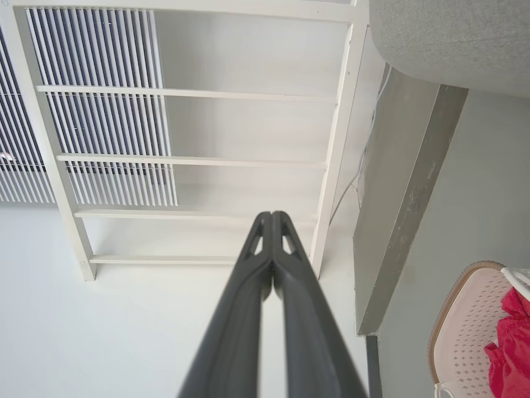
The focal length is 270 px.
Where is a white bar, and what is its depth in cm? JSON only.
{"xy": [44, 89], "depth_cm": 69.6}
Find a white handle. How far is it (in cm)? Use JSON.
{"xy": [513, 275], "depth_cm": 34.1}
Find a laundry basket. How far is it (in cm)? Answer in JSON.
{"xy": [464, 332], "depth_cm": 47.0}
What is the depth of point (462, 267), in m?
0.596
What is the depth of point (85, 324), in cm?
91.4
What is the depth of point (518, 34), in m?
0.176
